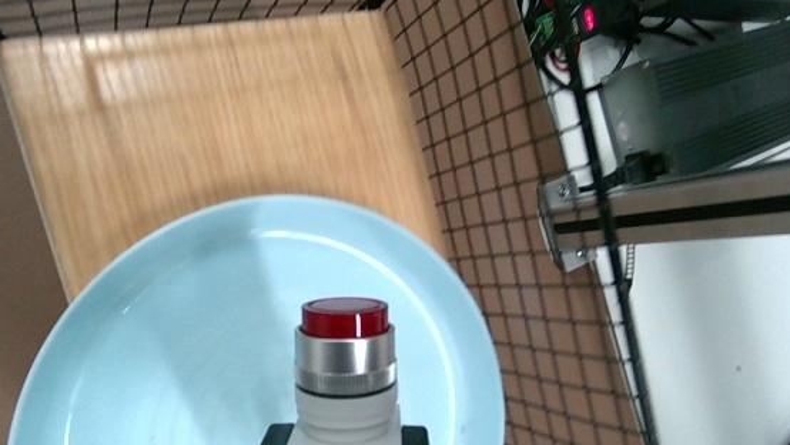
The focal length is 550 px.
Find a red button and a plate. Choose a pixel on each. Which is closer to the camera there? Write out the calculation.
Red button: pixel (330, 318), depth ≈ 14.1 cm
Plate: pixel (158, 382), depth ≈ 19.7 cm
Comparison: 14.1 < 19.7
Closer: red button
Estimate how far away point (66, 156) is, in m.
0.187
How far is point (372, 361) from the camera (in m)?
0.143
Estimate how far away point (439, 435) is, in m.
0.247
